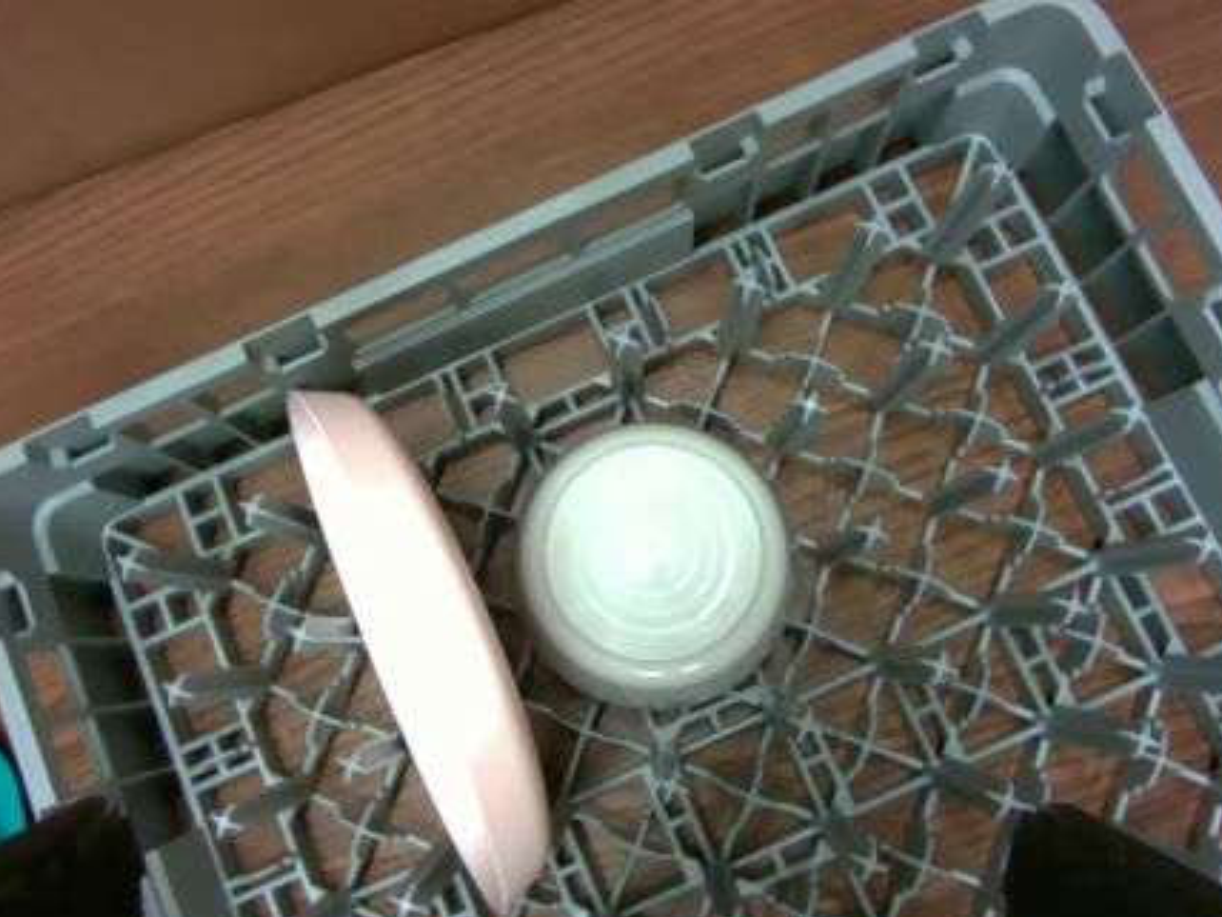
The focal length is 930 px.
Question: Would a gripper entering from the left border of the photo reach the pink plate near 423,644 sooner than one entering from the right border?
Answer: Yes

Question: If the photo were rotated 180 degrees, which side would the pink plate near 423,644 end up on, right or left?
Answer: Right

